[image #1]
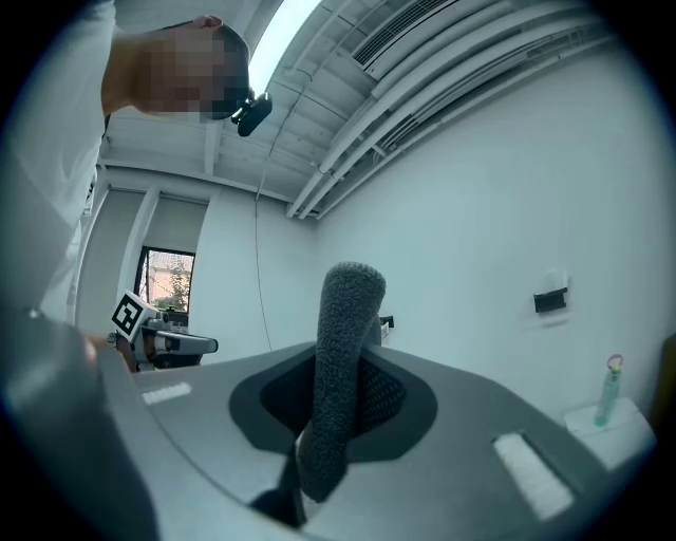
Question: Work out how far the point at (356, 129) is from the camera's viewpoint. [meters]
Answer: 1.10 meters

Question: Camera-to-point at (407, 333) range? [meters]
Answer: 1.13 meters

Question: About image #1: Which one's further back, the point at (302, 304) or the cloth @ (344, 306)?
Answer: The point at (302, 304)

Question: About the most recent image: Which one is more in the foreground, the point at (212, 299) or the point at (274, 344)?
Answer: The point at (212, 299)

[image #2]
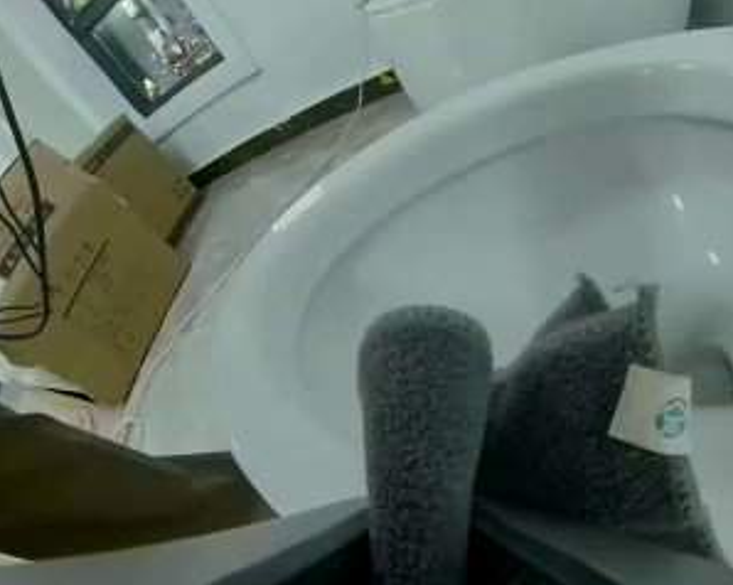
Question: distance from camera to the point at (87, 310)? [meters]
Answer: 1.01 meters

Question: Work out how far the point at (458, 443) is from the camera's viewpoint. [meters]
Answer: 0.08 meters

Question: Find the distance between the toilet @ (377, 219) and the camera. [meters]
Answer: 0.29 meters

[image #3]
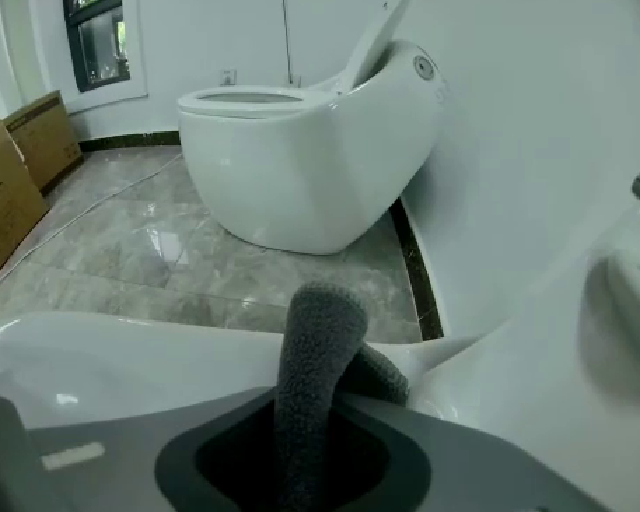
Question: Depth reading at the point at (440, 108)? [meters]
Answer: 0.38 meters

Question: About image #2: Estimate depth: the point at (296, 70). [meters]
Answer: 1.48 meters

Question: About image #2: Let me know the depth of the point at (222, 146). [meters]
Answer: 1.80 meters

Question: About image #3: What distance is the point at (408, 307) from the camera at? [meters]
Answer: 0.69 meters

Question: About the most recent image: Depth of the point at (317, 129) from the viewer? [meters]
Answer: 0.40 meters

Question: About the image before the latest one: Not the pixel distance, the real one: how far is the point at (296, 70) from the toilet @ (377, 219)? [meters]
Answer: 1.51 meters

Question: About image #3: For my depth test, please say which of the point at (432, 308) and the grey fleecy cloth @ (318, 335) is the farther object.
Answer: The point at (432, 308)

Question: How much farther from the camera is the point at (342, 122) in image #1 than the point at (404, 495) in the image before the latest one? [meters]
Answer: 1.25 meters

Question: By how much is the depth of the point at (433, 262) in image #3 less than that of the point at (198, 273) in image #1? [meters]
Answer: 0.80 meters

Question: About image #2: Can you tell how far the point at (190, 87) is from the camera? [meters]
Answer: 1.59 meters

